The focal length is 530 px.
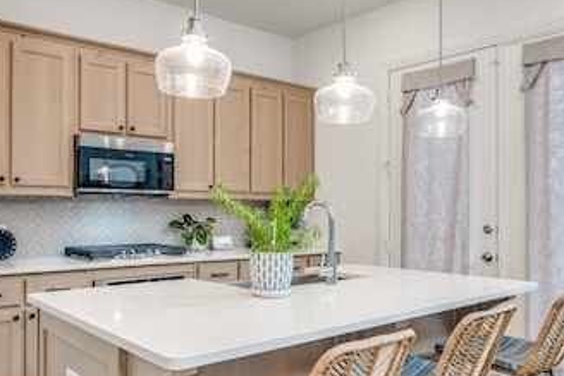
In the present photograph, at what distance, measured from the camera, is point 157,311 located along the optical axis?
5.48ft

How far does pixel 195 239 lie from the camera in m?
4.30

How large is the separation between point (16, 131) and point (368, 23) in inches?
118

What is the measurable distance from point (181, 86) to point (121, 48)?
194cm

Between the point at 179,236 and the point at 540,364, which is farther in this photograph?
the point at 179,236

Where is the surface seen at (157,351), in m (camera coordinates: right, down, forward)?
(-0.30, 0.39, 1.21)

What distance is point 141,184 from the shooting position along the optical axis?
12.2 feet

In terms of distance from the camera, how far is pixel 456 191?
156 inches

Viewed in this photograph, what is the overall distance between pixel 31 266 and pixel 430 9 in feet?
11.2

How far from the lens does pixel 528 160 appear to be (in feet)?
11.9

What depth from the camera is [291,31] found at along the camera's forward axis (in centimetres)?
522

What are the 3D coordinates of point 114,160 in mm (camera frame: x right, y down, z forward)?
(-1168, -190, 3581)

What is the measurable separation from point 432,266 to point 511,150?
1014 mm

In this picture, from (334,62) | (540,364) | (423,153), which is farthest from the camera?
(334,62)

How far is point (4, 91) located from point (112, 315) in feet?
7.16

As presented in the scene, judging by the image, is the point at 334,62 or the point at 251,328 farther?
the point at 334,62

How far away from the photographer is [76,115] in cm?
346

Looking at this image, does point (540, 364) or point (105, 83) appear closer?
point (540, 364)

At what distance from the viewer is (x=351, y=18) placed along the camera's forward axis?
481 centimetres

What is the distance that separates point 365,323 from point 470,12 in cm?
313

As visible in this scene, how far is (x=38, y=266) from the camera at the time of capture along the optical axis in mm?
2991

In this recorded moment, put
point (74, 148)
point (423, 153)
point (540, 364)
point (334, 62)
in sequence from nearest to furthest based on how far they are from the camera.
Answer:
point (540, 364) → point (74, 148) → point (423, 153) → point (334, 62)

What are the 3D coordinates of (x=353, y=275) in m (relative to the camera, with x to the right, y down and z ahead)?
(0.35, 0.44, 2.67)
